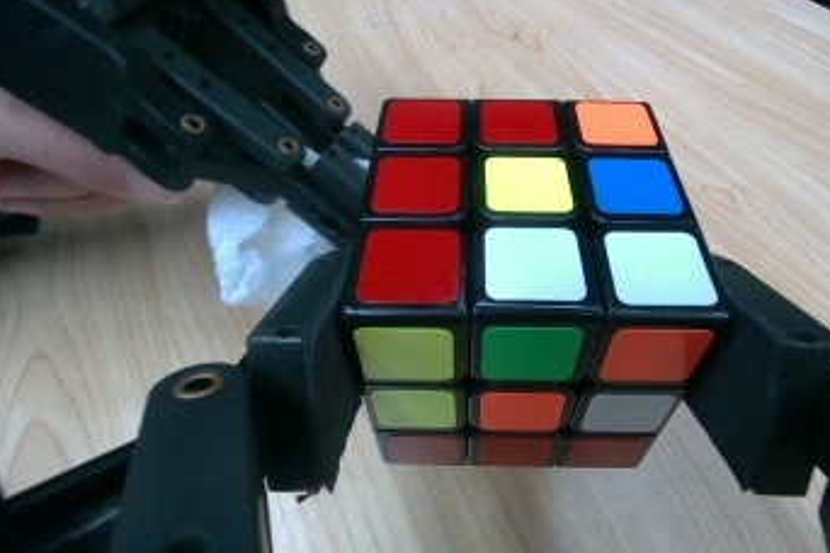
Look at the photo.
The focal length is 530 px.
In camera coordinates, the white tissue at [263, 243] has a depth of 150mm.
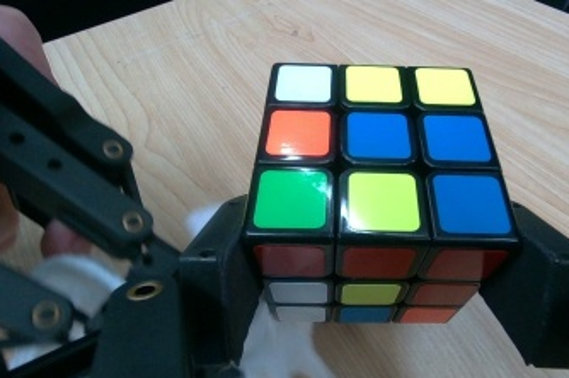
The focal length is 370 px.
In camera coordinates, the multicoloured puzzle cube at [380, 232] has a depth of 65mm.
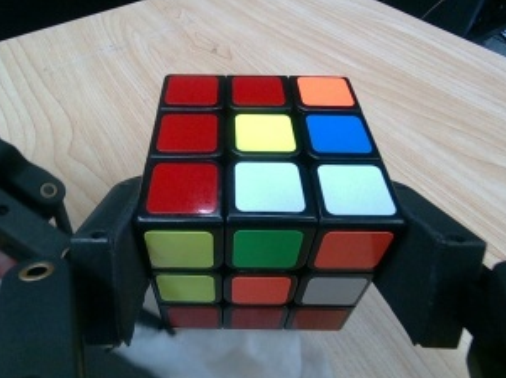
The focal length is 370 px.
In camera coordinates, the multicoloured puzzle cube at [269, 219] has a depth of 66mm.
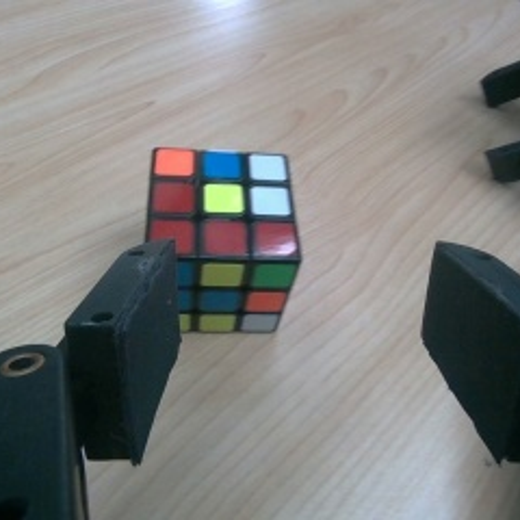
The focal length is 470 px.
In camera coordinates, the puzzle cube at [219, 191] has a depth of 181mm.
